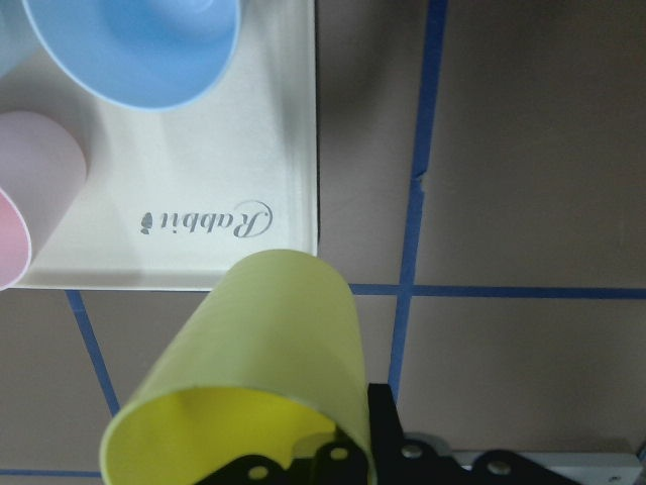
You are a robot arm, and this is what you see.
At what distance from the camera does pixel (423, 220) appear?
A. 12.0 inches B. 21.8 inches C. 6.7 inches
A. 12.0 inches
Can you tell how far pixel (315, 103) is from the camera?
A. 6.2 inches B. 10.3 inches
B. 10.3 inches
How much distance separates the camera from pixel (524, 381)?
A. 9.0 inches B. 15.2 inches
B. 15.2 inches
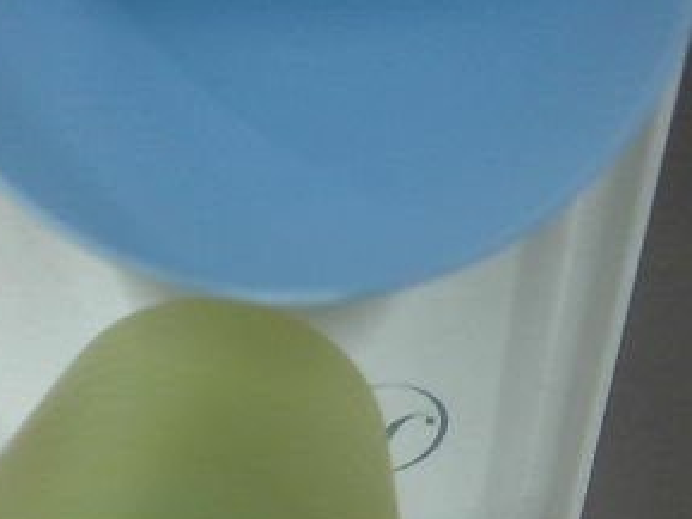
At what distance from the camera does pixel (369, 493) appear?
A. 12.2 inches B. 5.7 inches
B. 5.7 inches
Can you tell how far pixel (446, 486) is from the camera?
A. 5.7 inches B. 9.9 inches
B. 9.9 inches
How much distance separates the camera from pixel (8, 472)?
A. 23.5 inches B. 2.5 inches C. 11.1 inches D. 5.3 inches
D. 5.3 inches
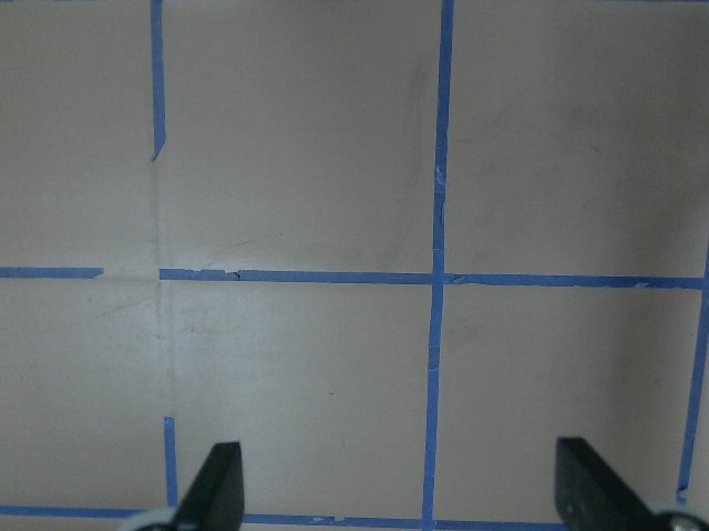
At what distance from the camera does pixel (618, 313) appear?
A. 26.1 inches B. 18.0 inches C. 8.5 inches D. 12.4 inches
B. 18.0 inches
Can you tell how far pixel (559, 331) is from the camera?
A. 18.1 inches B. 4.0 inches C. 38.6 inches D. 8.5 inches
A. 18.1 inches
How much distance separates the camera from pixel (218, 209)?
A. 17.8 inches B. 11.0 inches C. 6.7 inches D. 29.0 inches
A. 17.8 inches
